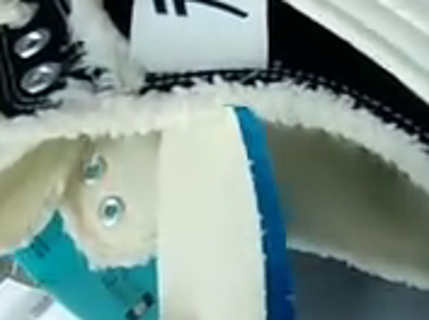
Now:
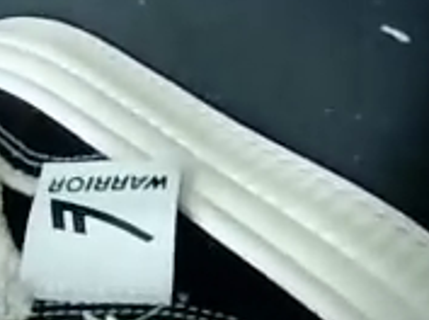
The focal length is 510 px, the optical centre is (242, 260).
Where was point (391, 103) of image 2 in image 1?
out of view
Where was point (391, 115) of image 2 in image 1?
out of view
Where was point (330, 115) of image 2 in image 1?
out of view
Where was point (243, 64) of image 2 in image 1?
out of view
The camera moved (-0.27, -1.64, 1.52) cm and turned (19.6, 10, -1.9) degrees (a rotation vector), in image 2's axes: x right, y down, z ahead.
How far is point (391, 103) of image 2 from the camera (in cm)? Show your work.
Same point in image 1: out of view, so can't triangulate
Estimated depth: about 10.3 cm
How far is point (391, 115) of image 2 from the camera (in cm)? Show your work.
Same point in image 1: out of view, so can't triangulate
Estimated depth: about 10.5 cm
